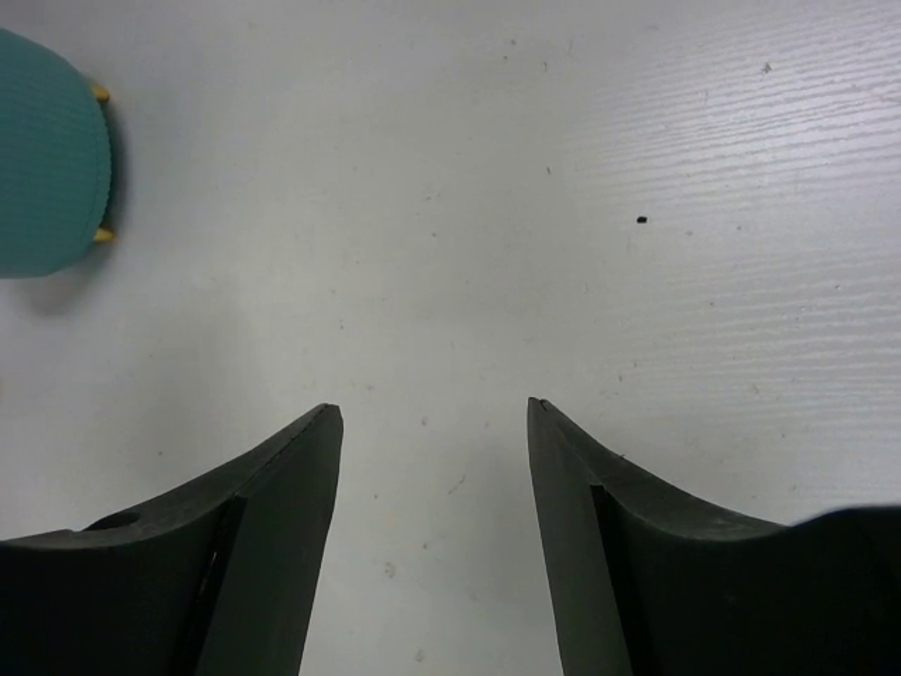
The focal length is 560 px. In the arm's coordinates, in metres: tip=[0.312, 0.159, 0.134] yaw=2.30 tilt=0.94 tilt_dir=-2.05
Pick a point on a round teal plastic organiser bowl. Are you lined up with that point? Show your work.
Round teal plastic organiser bowl: at (54, 137)
Going straight down, the gripper lands at: (549, 381)
Gap right in the image ≈ -0.260 m
Gap up in the image ≈ 0.131 m
Image right, in the arm's axes = (cos(yaw), sin(yaw)) = (cos(2.30), sin(2.30)) = (-0.666, 0.746)
Image up, in the arm's axes = (-sin(yaw), cos(yaw)) = (-0.746, -0.666)
Move = gap right × image right + gap up × image up = -0.260 × (-0.666, 0.746) + 0.131 × (-0.746, -0.666) = (0.075, -0.281) m
Goal = tip + move = (0.312, 0.159) + (0.075, -0.281) = (0.387, -0.122) m
Length of the move = √(0.075² + (-0.281)²) = 0.291 m
Lined up (within 0.02 m)? 0.291 ≥ 0.02, so no
